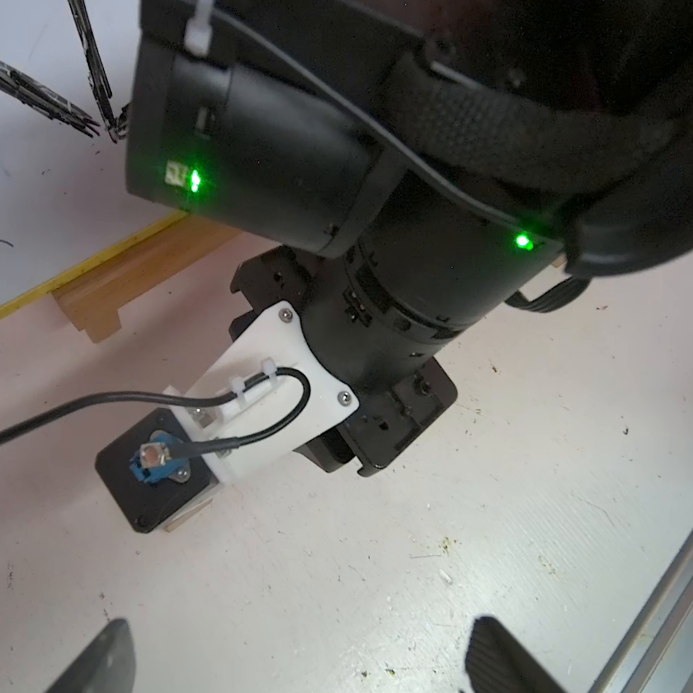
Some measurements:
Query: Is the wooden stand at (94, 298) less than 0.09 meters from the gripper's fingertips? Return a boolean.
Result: false
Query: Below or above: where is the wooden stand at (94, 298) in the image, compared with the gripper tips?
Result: above
